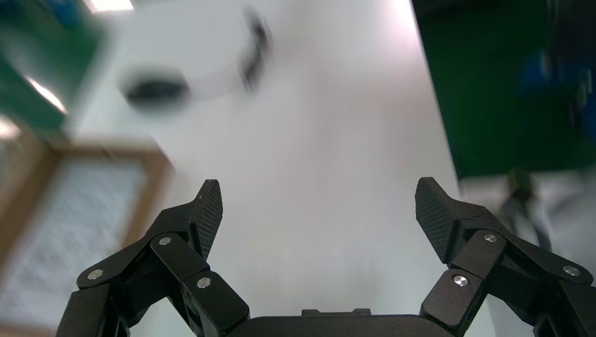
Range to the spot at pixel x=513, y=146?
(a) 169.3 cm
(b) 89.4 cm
a
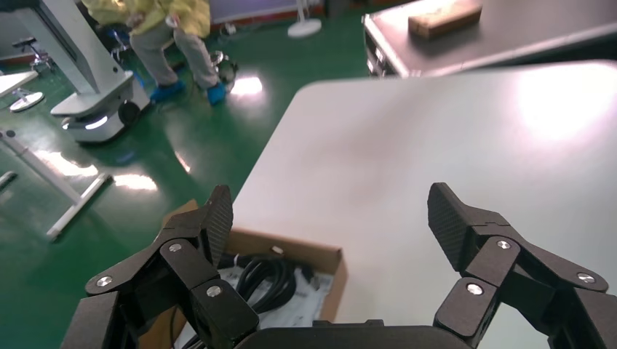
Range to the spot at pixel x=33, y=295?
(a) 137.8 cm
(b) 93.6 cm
a
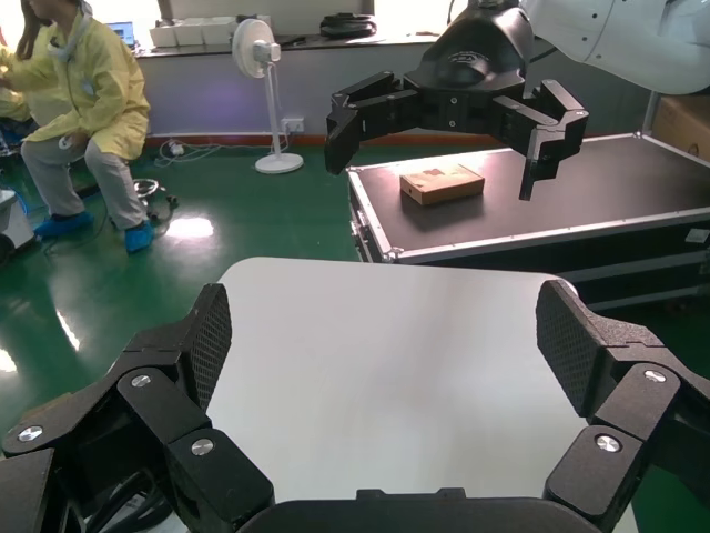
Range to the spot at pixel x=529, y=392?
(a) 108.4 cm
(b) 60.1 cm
b
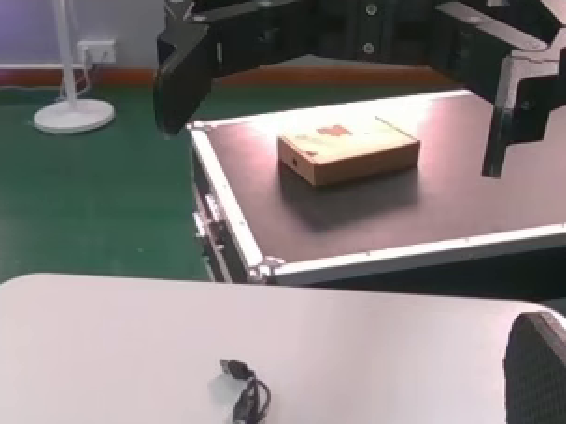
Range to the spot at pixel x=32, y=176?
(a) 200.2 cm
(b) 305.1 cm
b
